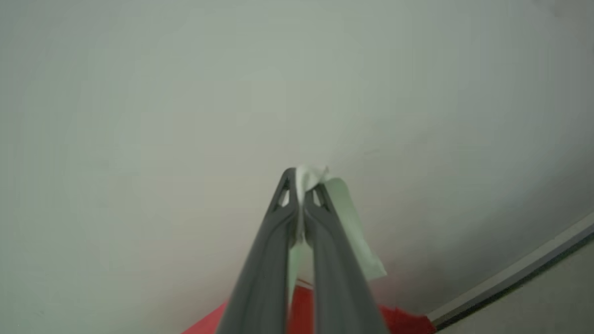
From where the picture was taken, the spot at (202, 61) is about 8.4 inches away.
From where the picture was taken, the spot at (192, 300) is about 13.3 inches away.
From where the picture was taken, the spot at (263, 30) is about 8.1 inches away.
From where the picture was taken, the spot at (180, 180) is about 10.3 inches away.
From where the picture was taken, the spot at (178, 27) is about 7.9 inches away.
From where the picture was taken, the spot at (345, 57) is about 8.6 inches away.
